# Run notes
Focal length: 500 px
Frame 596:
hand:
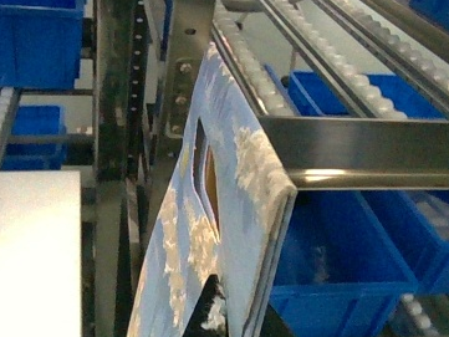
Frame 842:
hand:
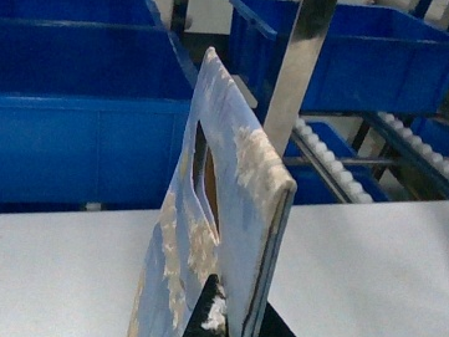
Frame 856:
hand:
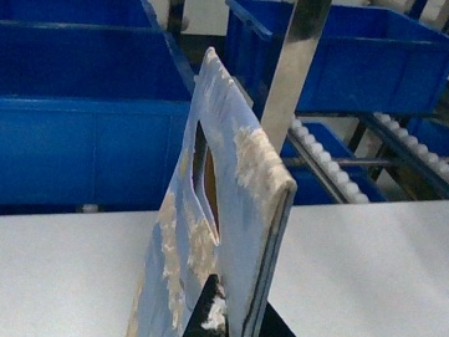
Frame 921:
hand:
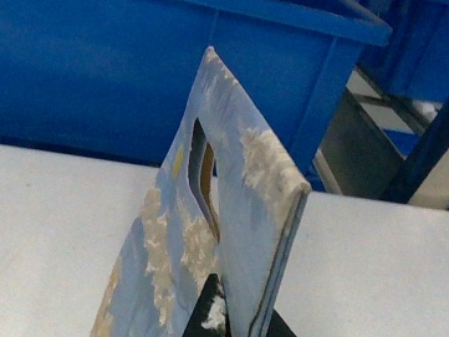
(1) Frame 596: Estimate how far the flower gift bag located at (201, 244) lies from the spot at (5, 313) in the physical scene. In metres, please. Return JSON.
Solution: {"estimate_m": 0.45}
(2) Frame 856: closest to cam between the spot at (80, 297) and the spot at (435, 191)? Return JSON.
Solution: {"estimate": "spot at (80, 297)"}
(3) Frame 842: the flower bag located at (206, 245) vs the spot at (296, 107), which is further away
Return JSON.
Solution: {"estimate": "spot at (296, 107)"}
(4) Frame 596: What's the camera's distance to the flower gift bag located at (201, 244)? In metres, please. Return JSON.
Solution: {"estimate_m": 0.11}
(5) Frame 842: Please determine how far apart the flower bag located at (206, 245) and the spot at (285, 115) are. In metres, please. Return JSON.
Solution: {"estimate_m": 0.48}
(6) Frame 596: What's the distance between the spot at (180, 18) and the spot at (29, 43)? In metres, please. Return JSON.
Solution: {"estimate_m": 0.53}
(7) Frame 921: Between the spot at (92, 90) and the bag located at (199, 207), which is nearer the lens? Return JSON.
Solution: {"estimate": "bag located at (199, 207)"}
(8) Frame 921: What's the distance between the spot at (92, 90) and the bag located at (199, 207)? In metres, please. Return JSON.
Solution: {"estimate_m": 0.32}
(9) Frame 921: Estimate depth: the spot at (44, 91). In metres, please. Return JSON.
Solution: {"estimate_m": 0.42}
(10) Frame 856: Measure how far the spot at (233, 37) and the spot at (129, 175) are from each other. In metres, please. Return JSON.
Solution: {"estimate_m": 0.66}
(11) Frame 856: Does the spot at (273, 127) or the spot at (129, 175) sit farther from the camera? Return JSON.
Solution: {"estimate": "spot at (129, 175)"}
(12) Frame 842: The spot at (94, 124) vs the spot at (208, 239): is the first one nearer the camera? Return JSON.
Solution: {"estimate": false}
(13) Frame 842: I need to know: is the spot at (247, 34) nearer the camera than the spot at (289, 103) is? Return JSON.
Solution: {"estimate": false}
